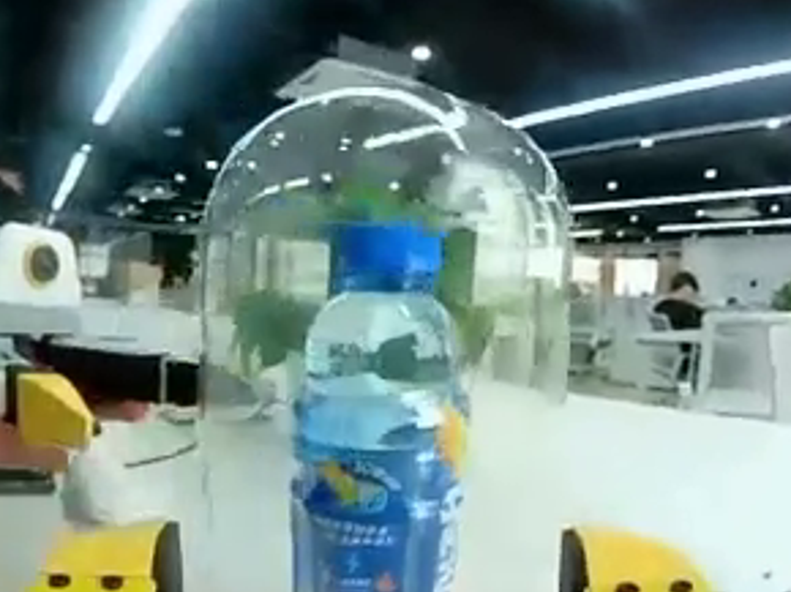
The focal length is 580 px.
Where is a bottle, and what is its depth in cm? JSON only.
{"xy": [380, 440], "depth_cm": 19.8}
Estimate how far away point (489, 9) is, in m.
3.25
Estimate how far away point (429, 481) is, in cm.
19.9
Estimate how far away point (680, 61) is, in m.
3.36
